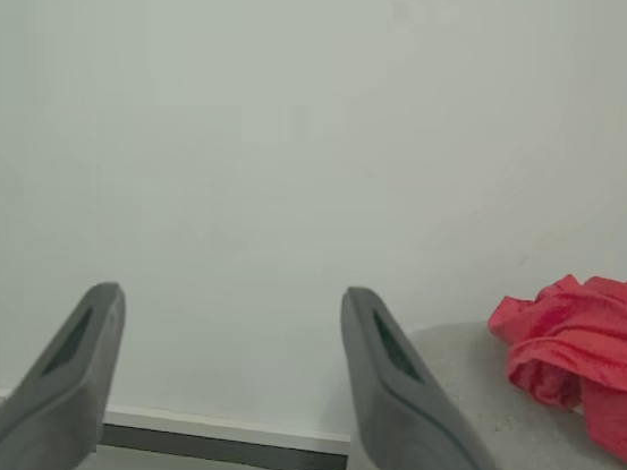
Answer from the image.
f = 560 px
**Question:** As seen in the photo, which lies farther from the camera: the point at column 167, row 10 or the point at column 73, row 424?
**Answer:** point at column 167, row 10

**Question:** Need depth of the point at column 50, row 391 from the camera. Measure in cm. Leave out the unit.
**Answer:** 7.7

**Question:** Estimate the true distance between the point at column 175, row 248 and the point at column 50, row 391. Measure in cm. Leave out the unit.
**Answer:** 58.6

**Question:** Which one is deeper in the image, the point at column 522, row 139 or the point at column 289, row 389?
**Answer:** point at column 289, row 389

**Question:** the depth at the point at column 395, row 227 (cm)? Leave out the unit.
**Answer:** 64.2

